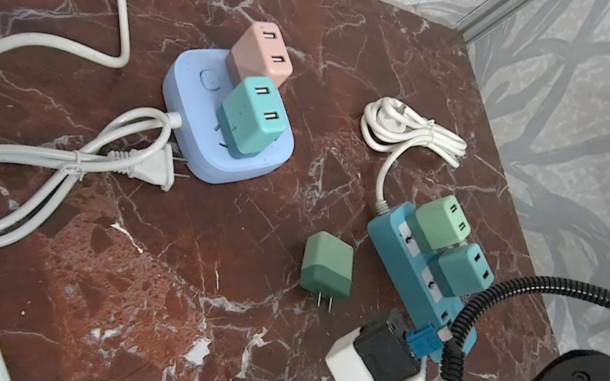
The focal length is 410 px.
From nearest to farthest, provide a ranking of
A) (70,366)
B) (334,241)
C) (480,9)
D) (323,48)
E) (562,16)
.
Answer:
(70,366)
(334,241)
(323,48)
(562,16)
(480,9)

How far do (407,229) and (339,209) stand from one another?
2.86 inches

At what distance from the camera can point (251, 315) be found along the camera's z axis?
0.32 metres

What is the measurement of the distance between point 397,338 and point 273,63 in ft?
0.65

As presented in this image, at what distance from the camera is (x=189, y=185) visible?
322mm

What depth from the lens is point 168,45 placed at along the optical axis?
35.3 cm

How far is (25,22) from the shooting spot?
28.2cm

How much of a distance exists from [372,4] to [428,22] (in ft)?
0.43

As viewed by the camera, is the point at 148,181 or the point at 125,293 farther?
the point at 148,181

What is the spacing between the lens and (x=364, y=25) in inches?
21.95

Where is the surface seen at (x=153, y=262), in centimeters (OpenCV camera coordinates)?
(-10.9, 4.9, 28.3)

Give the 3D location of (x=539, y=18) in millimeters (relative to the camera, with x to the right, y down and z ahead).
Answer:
(364, -249, 708)

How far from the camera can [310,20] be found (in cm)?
48.8

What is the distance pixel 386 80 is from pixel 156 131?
0.33m

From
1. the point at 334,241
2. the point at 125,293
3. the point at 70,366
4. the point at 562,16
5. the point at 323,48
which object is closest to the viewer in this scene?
the point at 70,366

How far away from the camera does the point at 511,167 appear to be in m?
0.73

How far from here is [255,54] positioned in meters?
0.31

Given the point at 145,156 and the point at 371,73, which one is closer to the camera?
the point at 145,156

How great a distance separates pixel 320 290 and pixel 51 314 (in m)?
0.21

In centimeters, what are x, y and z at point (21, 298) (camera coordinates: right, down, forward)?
(-16.8, 5.9, 22.6)

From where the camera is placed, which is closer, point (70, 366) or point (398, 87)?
point (70, 366)

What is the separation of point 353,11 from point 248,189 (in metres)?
0.30

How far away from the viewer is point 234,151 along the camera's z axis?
31.4cm
